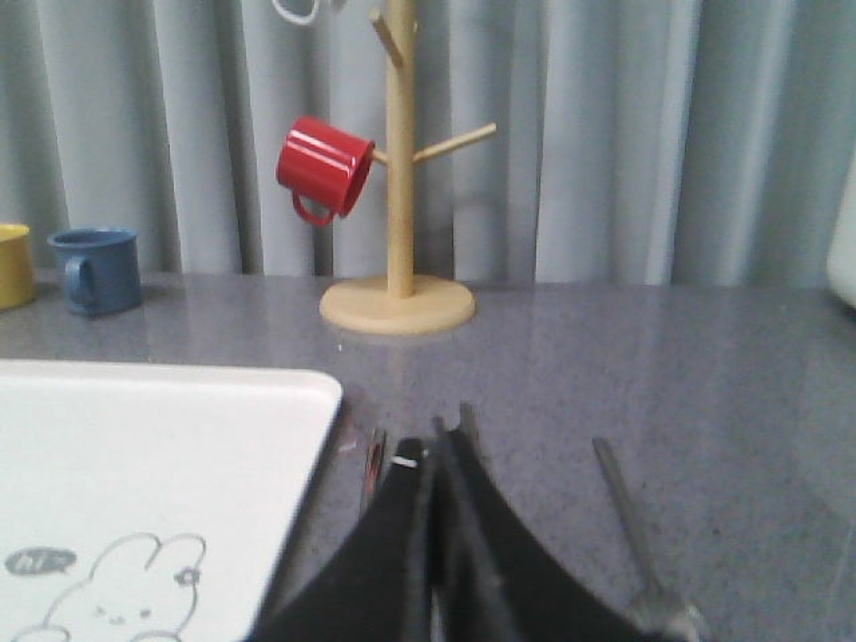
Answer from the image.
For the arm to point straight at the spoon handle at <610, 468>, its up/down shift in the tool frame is 147 millimetres down.
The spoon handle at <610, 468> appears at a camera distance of 375 millimetres.
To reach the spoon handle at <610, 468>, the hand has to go right.
